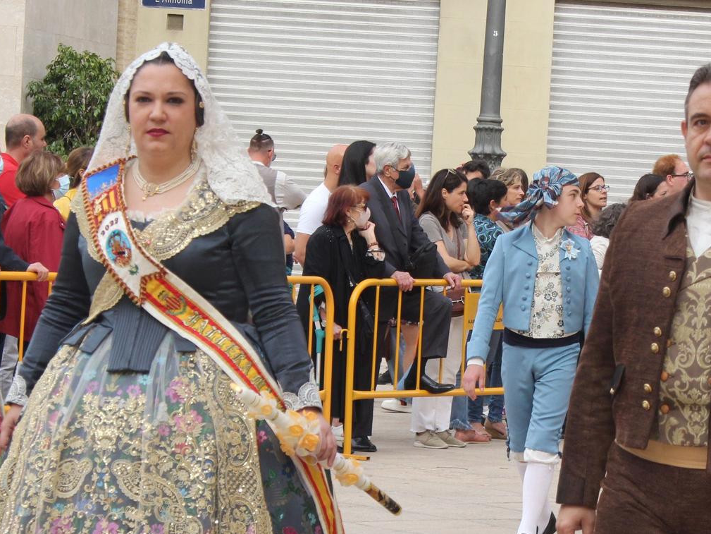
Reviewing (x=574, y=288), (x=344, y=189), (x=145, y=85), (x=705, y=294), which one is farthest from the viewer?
(x=344, y=189)

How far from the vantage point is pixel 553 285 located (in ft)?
29.7

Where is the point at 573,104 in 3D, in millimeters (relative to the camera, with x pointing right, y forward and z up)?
(2512, 22338, 1874)

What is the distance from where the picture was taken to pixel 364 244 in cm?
1273

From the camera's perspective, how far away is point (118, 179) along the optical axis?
5.25m

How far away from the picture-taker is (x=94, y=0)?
2004cm

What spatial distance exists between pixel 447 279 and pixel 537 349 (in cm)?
406

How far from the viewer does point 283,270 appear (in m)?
5.21

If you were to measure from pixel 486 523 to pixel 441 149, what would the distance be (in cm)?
1218

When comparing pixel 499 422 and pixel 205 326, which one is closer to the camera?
pixel 205 326

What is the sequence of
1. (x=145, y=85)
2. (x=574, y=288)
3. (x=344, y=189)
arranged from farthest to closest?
(x=344, y=189) > (x=574, y=288) > (x=145, y=85)

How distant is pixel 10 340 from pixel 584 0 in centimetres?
1309

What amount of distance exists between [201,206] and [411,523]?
5212mm

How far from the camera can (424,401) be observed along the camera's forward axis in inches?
541

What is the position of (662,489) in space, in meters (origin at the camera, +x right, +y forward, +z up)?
(0.69, 4.32, -0.50)

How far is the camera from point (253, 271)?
5129 mm

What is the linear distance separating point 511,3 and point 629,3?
1.49 m

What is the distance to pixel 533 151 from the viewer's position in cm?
2203

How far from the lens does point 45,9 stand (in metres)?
18.6

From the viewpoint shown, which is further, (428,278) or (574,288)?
(428,278)

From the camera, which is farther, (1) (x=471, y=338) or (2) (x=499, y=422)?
(2) (x=499, y=422)

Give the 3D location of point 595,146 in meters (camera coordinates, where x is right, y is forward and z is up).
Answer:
(2.77, 22.47, 1.40)

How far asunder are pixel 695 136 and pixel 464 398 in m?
9.86
